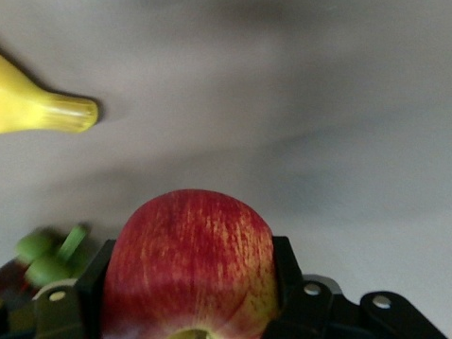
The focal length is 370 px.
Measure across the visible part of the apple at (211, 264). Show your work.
Real span ≈ 5.8 cm
Edge pixels: (109, 264), (273, 264)
Apparent span = 273 − 109 = 164 px
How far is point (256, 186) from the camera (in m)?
0.20
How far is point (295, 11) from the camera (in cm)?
15.9
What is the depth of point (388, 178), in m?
0.20
